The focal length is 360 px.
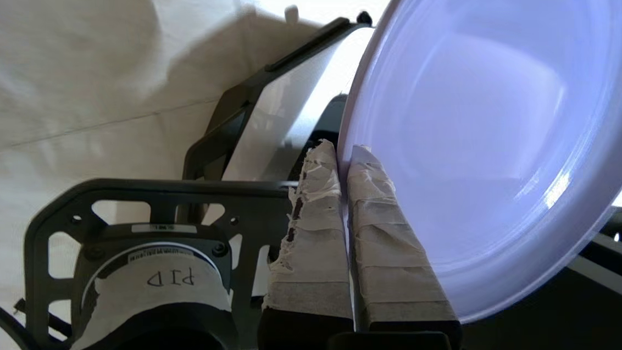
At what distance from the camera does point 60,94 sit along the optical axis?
2.138 ft

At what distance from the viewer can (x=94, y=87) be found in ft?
2.167

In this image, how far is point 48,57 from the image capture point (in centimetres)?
61.5

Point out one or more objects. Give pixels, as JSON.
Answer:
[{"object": "plate", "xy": [487, 141]}]

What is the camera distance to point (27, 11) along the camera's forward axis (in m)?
0.570

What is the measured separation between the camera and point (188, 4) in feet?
2.139

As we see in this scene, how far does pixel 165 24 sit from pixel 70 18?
149 mm

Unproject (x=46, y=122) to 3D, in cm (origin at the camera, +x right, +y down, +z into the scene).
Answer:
(-49.6, -9.8, 66.3)

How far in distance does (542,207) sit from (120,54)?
0.701 meters

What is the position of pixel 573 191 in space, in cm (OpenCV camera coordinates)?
(15.1, 0.9, 20.1)

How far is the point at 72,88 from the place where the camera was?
65.7 centimetres

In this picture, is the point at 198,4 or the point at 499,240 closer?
the point at 499,240

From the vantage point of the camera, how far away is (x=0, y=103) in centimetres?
62.9

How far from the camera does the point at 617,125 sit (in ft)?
0.622

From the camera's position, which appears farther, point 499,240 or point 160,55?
point 160,55

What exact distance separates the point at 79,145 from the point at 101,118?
0.071m

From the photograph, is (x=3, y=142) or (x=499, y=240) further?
(x=3, y=142)

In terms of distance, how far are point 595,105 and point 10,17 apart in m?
0.777
